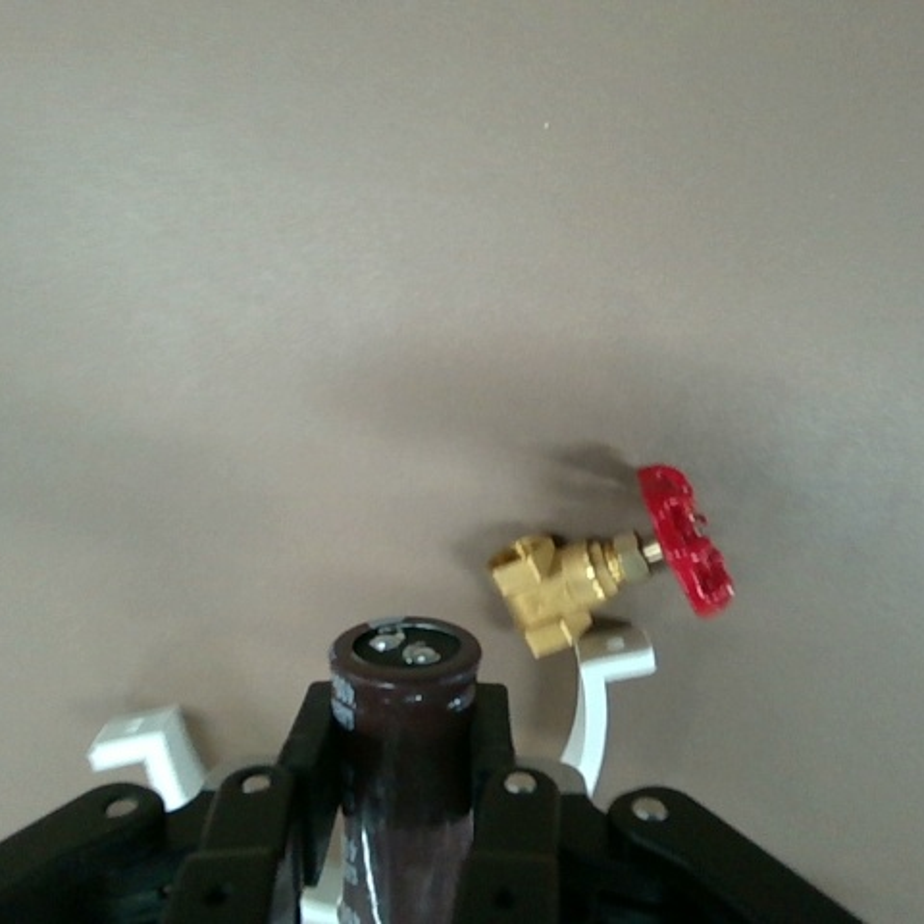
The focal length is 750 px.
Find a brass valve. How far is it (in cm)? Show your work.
Position in the image: (551, 586)
Edge pixels: (511, 610), (641, 543)
Size in pixels = √((641 - 511)² + (610 - 543)²) = 146 px
Physical size ≈ 4.8 cm
Distance = focal length · physical size / size in pixels = 750 · 4.8 / 146 = 24.7 cm
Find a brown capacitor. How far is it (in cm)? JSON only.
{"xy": [401, 672], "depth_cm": 13.9}
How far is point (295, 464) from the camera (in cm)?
26.4
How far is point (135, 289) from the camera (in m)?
0.254
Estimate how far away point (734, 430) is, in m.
0.261
